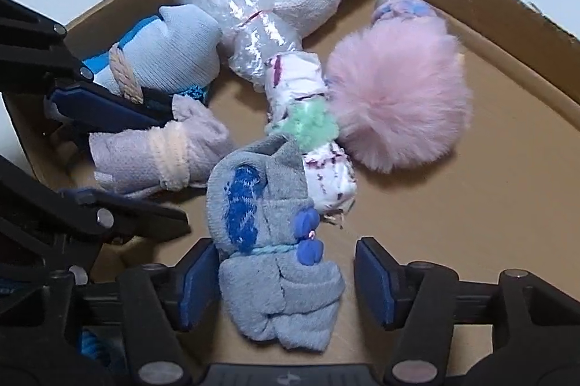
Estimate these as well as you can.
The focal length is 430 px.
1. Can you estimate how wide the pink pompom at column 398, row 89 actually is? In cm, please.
~5.7 cm
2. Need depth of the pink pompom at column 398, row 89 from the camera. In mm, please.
~165 mm
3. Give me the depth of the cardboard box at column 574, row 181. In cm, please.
~18.3 cm
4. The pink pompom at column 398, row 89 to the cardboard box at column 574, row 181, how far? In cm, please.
~11.1 cm
